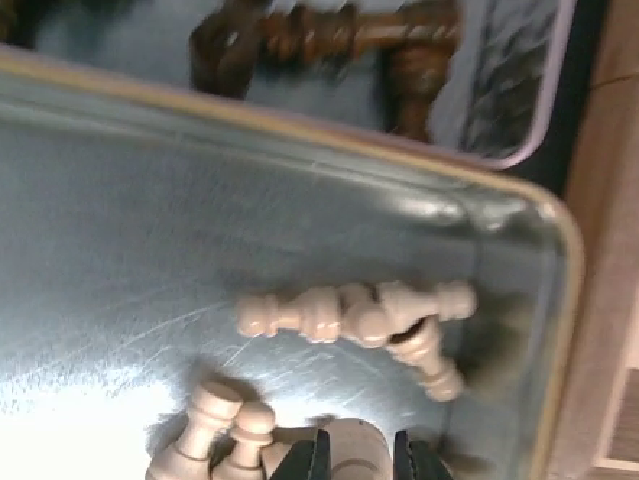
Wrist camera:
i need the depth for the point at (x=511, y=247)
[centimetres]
From where the picture was taken, the point at (x=511, y=247) is about 15.6 cm away.
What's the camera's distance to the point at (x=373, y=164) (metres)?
The point at (x=373, y=164) appears at a camera distance of 0.146 m.
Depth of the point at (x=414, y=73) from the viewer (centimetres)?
The point at (x=414, y=73) sits 16.0 cm from the camera.
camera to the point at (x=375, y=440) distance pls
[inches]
The z-distance from the camera to the point at (x=375, y=440) is 4.2 in.
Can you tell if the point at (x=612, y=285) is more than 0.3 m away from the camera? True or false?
False.
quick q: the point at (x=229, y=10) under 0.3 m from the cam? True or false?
True.
